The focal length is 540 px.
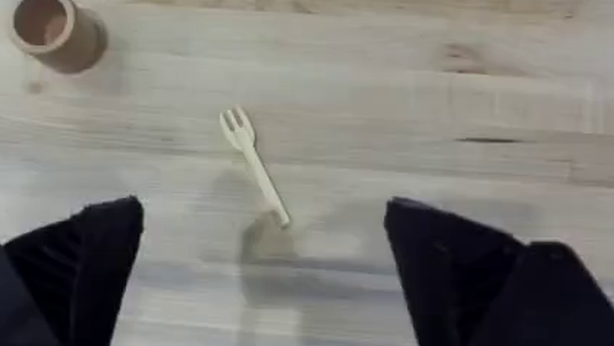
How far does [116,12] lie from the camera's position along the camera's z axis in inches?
18.73

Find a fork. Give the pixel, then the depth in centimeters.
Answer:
(255, 166), 46.2 centimeters

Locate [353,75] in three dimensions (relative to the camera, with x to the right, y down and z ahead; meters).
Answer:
(0.040, -0.086, 0.478)

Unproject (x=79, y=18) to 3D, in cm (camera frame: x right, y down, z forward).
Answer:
(-18.7, -12.8, 42.7)

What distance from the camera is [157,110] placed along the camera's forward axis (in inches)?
18.44

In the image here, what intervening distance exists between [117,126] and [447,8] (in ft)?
1.021

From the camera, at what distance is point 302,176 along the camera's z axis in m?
0.468

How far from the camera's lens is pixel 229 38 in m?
0.477

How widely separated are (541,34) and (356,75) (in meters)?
0.164

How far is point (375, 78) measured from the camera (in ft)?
1.568

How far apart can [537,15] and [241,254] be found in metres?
0.333

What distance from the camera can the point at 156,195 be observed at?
461 mm

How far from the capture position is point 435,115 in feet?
1.564

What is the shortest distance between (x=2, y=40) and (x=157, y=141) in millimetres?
175

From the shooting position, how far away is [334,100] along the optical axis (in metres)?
0.475
